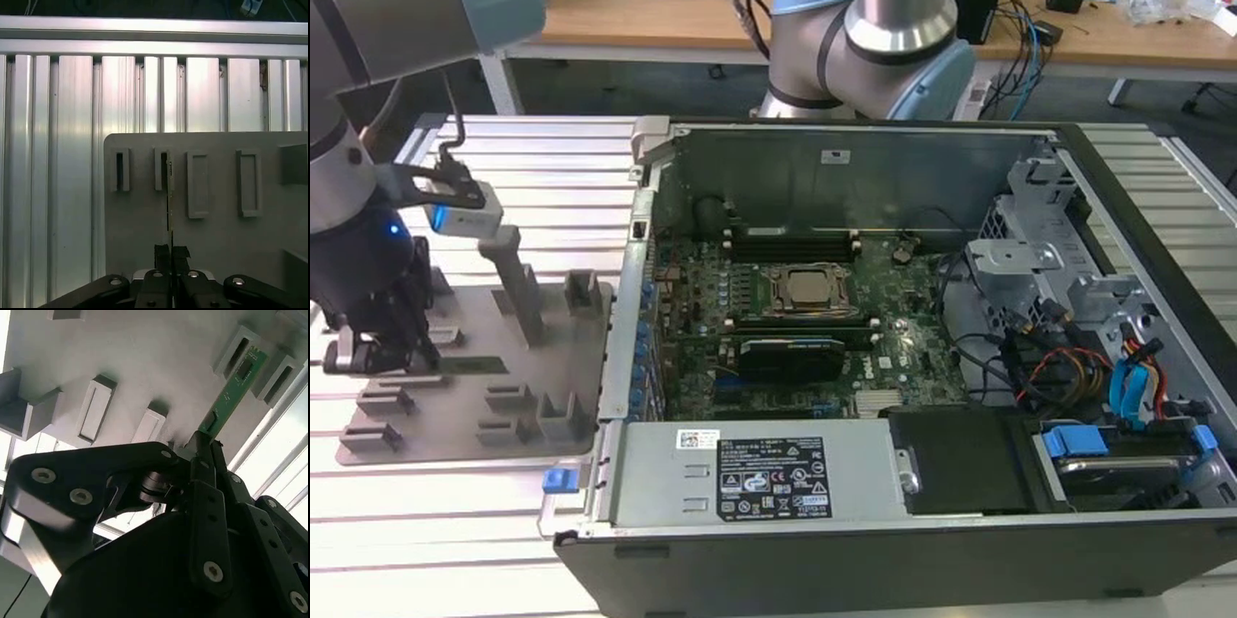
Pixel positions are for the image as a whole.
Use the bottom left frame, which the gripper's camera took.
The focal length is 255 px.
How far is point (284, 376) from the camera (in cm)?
17.7
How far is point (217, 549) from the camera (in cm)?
7.3
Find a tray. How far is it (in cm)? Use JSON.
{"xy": [42, 415], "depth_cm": 19.9}
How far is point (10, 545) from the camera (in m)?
0.077
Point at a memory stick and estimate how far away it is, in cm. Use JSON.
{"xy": [234, 390], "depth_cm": 16.3}
